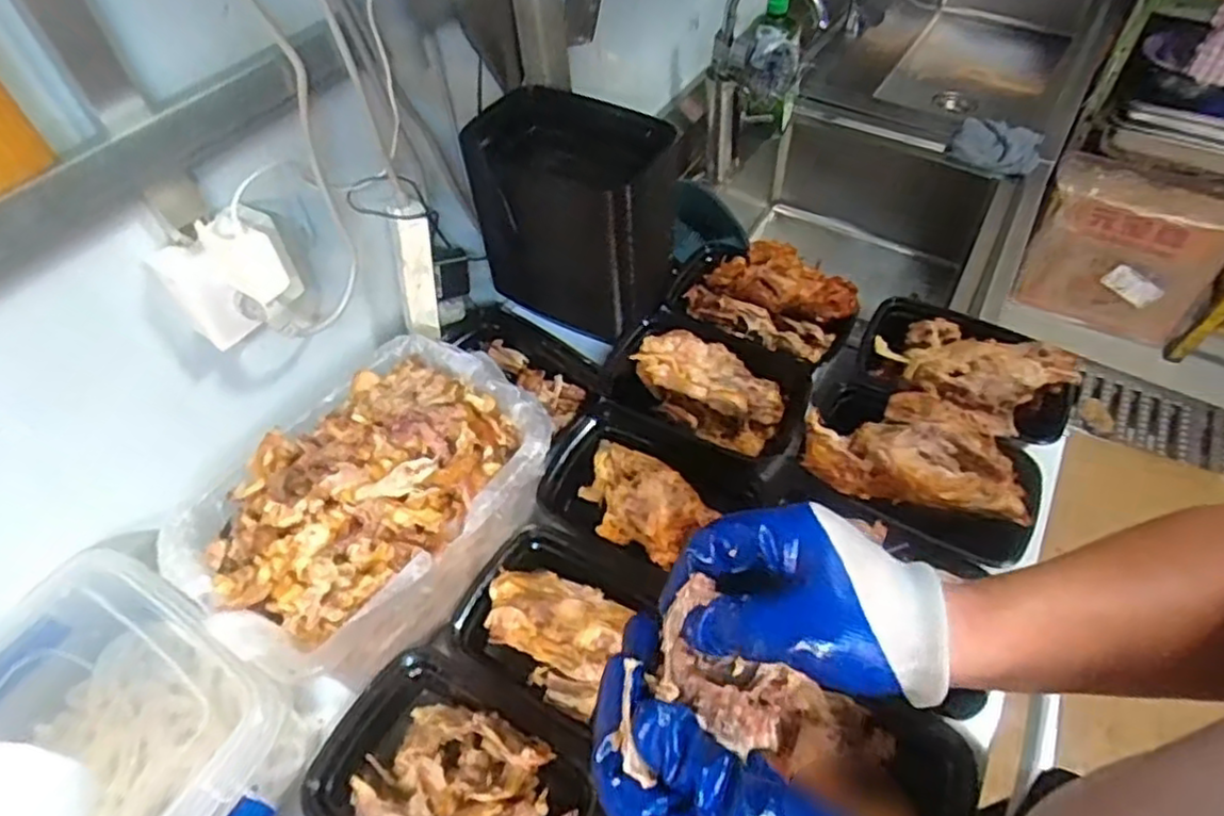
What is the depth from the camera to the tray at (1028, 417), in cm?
75.2
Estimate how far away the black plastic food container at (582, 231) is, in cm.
81.8
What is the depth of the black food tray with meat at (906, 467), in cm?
66.7
